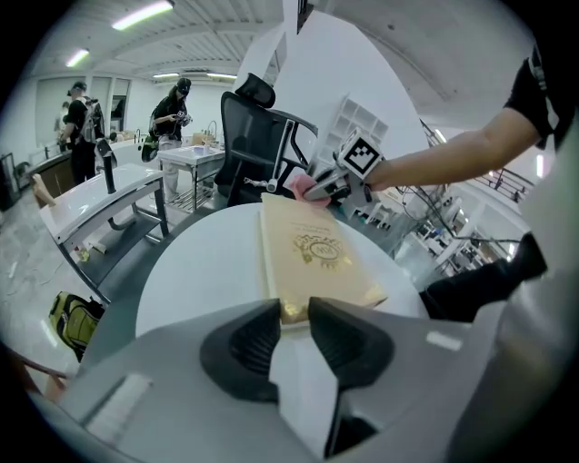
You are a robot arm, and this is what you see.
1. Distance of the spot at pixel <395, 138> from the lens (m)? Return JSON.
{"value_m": 1.90}
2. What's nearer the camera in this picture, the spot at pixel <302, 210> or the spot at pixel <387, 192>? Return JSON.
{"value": "spot at pixel <302, 210>"}
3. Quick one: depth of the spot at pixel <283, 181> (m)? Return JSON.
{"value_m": 1.20}
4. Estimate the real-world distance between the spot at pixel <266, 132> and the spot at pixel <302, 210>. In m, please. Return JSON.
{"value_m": 1.13}
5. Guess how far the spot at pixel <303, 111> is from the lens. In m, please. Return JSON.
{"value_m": 1.85}
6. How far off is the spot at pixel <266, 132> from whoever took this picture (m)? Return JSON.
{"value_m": 1.01}
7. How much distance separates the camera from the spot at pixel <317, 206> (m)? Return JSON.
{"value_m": 0.33}
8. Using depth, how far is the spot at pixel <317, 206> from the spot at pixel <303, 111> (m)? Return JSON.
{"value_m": 2.52}
